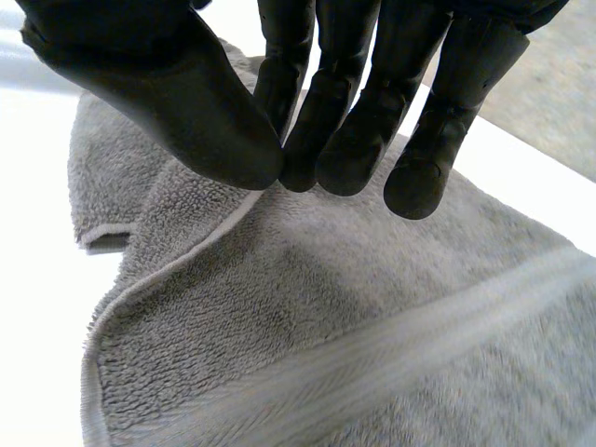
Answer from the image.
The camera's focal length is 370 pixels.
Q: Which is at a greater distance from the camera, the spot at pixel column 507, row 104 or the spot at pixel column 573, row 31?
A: the spot at pixel column 507, row 104
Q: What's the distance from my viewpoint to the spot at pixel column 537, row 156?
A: about 24.7 inches
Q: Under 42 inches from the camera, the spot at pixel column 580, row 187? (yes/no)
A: yes
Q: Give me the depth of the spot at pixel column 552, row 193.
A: about 20.6 inches
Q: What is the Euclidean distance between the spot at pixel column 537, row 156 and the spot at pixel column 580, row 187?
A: about 3.6 inches
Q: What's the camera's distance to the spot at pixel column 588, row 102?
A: about 23.1 inches
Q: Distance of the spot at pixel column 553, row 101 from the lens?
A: about 24.6 inches
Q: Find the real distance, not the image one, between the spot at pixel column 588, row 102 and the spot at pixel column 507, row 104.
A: about 5.0 inches
